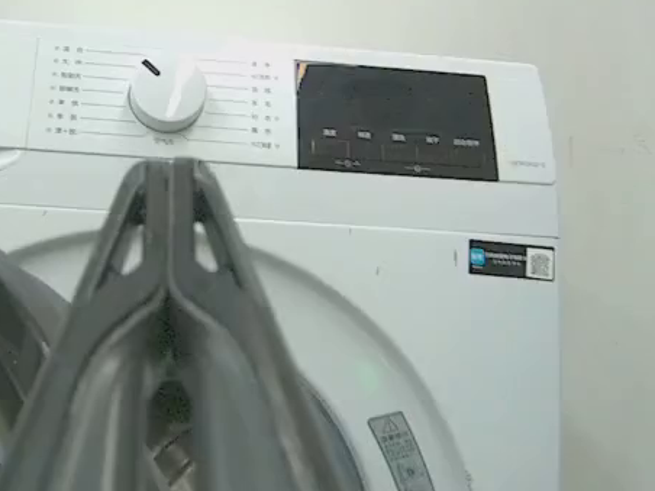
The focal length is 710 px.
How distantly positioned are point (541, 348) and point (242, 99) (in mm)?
281

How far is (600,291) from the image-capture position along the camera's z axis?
1.19m

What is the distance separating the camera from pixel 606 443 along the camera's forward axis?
1.21 meters

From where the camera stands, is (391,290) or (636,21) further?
(636,21)

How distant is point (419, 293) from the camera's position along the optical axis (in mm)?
537

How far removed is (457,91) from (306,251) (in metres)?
0.18

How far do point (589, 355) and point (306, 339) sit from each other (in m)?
0.78

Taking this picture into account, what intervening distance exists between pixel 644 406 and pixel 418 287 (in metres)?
0.83

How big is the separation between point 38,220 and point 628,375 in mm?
1004

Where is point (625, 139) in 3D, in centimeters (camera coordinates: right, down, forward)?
(45.2, -16.7, 118.4)

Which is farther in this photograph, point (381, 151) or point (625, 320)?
point (625, 320)

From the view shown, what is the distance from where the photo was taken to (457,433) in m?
0.55

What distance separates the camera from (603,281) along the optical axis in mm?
1191

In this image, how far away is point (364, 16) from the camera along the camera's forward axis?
105.2 centimetres

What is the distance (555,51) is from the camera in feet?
3.73

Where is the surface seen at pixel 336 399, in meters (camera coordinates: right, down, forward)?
(0.004, 0.109, 0.540)

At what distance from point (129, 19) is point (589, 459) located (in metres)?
0.95

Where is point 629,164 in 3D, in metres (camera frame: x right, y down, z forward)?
(0.458, -0.129, 1.189)

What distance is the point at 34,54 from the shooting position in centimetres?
47.7

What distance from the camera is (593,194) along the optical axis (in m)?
1.18
